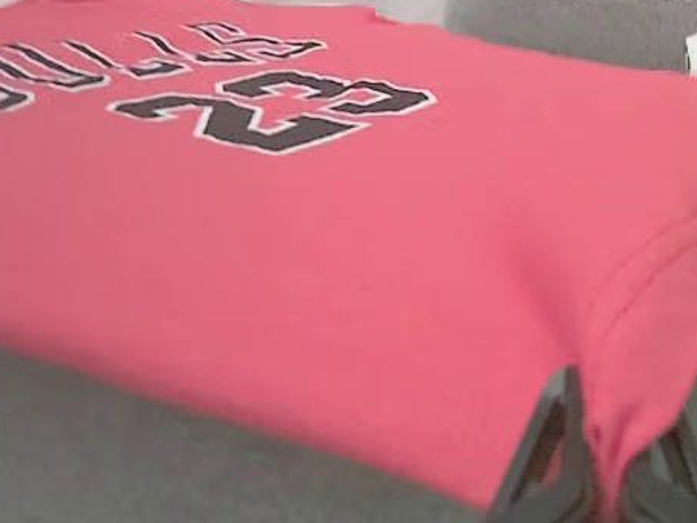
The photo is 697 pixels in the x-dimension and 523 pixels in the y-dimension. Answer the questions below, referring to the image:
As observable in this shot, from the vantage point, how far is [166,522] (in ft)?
0.66

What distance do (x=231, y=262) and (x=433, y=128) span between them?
0.225ft

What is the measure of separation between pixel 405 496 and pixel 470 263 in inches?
2.28

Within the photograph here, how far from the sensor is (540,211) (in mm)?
186

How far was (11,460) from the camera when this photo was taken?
22.8 centimetres

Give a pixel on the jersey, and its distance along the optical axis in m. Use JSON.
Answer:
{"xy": [306, 237], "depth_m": 0.204}

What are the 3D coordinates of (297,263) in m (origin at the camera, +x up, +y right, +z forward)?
(-0.001, -0.011, 0.197)

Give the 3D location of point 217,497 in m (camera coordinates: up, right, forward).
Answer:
(-0.058, -0.031, 0.200)

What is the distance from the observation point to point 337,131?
0.782 feet

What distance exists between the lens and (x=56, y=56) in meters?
0.32

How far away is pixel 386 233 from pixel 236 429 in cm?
6.5

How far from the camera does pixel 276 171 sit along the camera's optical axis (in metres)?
0.23

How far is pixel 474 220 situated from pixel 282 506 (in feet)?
0.27

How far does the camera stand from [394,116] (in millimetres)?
237

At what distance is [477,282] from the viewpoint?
175mm
